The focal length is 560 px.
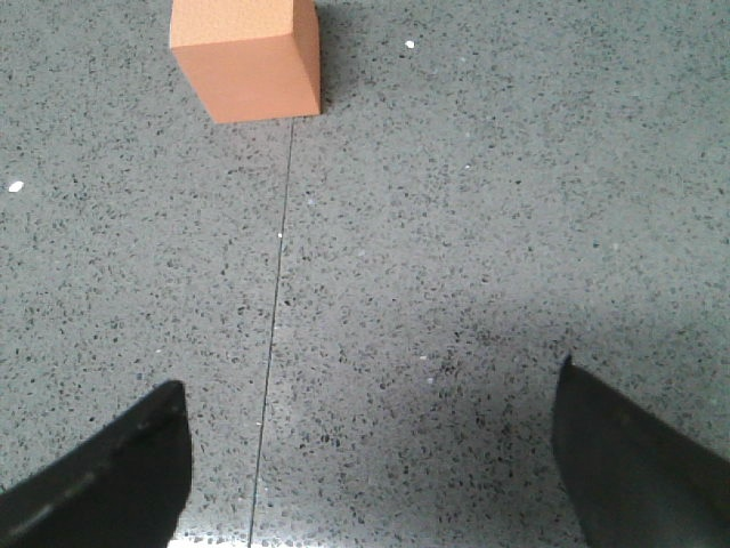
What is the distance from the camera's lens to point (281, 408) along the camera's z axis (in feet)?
0.843

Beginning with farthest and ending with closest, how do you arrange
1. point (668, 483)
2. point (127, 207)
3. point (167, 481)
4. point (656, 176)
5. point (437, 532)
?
point (127, 207)
point (656, 176)
point (437, 532)
point (167, 481)
point (668, 483)

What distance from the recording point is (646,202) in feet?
0.900

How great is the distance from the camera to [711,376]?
0.801 feet

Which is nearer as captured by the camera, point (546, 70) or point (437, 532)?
point (437, 532)

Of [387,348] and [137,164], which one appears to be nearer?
[387,348]

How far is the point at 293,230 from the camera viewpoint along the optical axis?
0.288 metres

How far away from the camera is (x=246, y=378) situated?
0.264m

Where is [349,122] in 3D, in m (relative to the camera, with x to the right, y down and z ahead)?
(-0.006, -0.076, 0.308)

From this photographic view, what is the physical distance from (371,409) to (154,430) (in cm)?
16.7

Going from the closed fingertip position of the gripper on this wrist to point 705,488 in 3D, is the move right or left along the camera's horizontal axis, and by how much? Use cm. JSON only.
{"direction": "right", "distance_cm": 4.0}

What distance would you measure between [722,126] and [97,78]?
1.130ft

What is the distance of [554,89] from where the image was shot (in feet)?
0.991

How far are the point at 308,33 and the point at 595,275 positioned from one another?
0.186m

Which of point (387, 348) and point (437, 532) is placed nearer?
point (437, 532)

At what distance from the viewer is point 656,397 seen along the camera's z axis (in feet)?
0.798

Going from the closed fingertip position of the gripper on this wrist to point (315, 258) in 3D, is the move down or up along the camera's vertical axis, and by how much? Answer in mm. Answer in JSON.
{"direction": "up", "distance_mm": 33}

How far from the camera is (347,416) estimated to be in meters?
0.253

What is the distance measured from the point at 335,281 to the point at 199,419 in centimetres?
9.0

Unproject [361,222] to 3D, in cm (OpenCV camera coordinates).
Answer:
(0.0, -2.0, 28.6)

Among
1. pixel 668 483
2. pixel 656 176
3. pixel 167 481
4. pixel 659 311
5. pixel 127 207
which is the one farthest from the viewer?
pixel 127 207

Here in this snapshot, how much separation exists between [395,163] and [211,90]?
0.101m

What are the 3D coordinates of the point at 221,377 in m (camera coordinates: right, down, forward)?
(-0.066, 0.055, 0.265)

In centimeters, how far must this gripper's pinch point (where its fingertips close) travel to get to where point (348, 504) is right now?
14.3

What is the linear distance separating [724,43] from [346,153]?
0.691 feet

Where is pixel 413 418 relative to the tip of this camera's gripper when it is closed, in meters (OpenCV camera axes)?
(0.020, 0.038, 0.133)

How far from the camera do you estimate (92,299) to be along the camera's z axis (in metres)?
0.285
